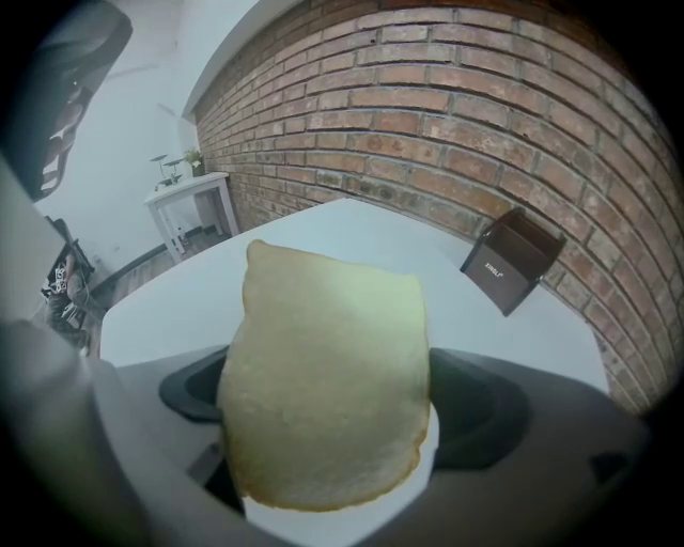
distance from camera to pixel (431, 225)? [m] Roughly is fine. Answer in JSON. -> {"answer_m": 0.35}
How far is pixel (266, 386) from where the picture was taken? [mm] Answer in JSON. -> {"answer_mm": 64}
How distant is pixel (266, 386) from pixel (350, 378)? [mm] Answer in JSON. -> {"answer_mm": 41}
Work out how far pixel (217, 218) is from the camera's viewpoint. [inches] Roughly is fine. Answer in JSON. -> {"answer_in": 59}
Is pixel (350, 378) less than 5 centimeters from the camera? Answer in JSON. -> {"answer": false}
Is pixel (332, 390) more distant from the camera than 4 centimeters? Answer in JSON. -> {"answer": true}
